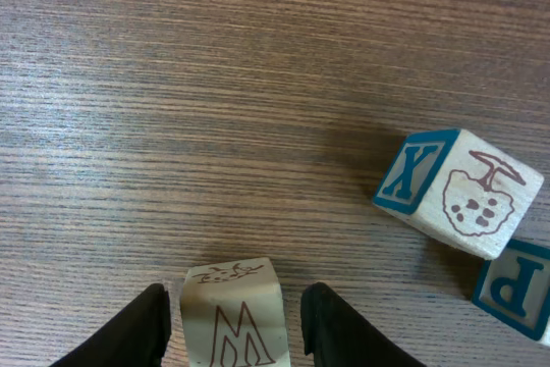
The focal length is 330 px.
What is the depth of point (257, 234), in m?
0.13
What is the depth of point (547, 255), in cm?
10.6
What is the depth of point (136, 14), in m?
0.12
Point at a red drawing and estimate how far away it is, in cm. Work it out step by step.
Location: (479, 213)
Endpoints: (464, 234), (496, 157)
Size in the image = √((496 - 464)² + (234 - 157)²) = 83 px
Actual size ≈ 2.4 cm
Depth = focal length · actual size / size in the image = 330 · 2.4 / 83 = 9.5 cm
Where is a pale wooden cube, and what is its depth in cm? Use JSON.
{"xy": [458, 189], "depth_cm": 9.7}
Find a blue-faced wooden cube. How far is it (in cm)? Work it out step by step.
Location: (519, 294)
Endpoints: (517, 329), (539, 247)
Size in the image = √((539 - 517)² + (329 - 247)²) = 85 px
Actual size ≈ 2.9 cm
Depth = focal length · actual size / size in the image = 330 · 2.9 / 85 = 11.3 cm
